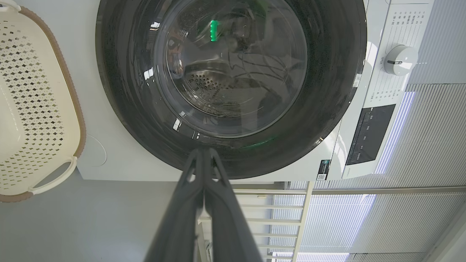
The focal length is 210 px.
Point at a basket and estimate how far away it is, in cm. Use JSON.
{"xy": [12, 128], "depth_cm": 39.9}
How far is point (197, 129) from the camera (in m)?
0.427
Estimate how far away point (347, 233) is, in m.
1.697
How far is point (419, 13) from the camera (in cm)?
30.6
